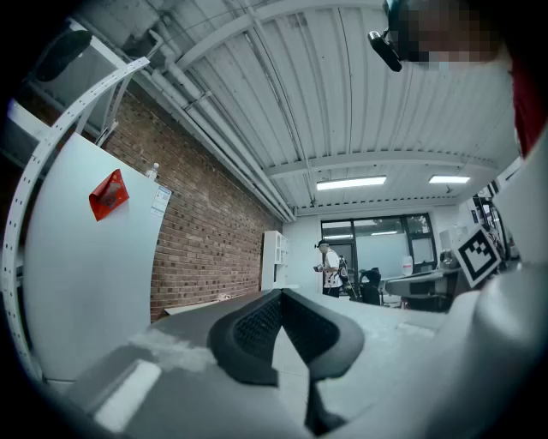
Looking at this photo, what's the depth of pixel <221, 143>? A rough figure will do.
128 cm or so.
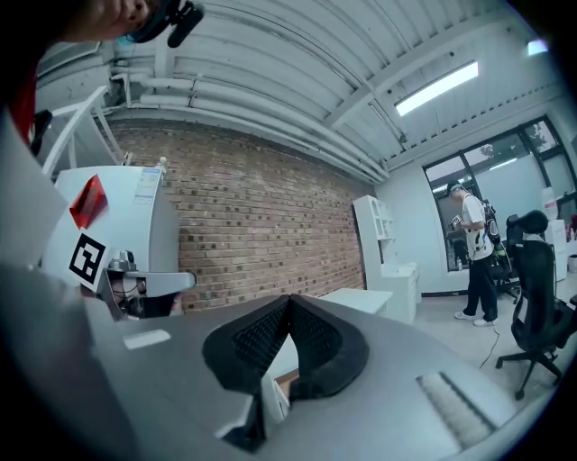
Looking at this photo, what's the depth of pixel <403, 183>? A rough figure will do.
220 cm or so.
